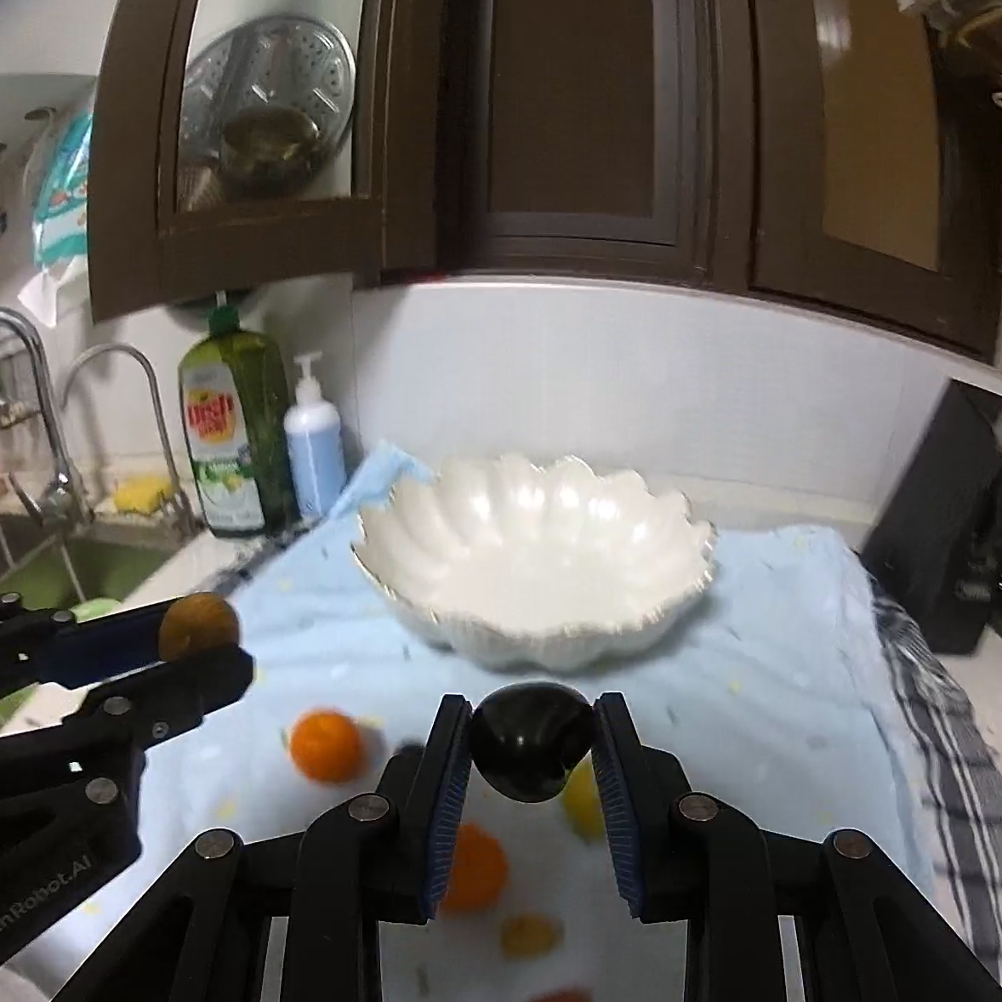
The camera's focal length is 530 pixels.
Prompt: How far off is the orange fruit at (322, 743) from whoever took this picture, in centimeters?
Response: 26.4 cm.

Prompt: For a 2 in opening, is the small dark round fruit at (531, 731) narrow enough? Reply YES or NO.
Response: YES.

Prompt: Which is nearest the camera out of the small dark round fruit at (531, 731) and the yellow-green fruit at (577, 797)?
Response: The small dark round fruit.

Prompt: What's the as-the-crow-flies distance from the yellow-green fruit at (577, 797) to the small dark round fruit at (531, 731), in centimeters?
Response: 15.9 cm.

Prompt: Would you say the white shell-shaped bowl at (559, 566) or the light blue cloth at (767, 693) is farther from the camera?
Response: The white shell-shaped bowl.

